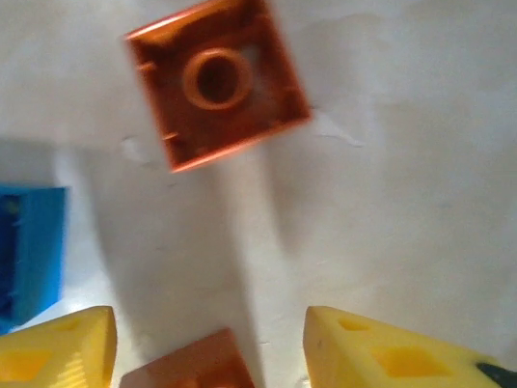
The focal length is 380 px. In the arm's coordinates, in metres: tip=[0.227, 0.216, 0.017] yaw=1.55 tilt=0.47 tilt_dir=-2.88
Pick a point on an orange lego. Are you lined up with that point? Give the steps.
Orange lego: at (213, 65)
Going straight down, the gripper lands at: (216, 311)
Error right in the image ≈ 0.003 m
Error up in the image ≈ 0.062 m
Image right, in the arm's axes = (cos(yaw), sin(yaw)) = (cos(1.55), sin(1.55)) = (0.021, 1.000)
Image up, in the arm's axes = (-sin(yaw), cos(yaw)) = (-1.000, 0.021)
Move = error right × image right + error up × image up = 0.003 × (0.021, 1.000) + 0.062 × (-1.000, 0.021) = (-0.062, 0.004) m
Target = tip + move = (0.227, 0.216) + (-0.062, 0.004) = (0.165, 0.220) m
Distance to move = √((-0.062)² + 0.004²) = 0.062 m
Lined up (within 0.02 m)? 0.062 ≥ 0.02, so no
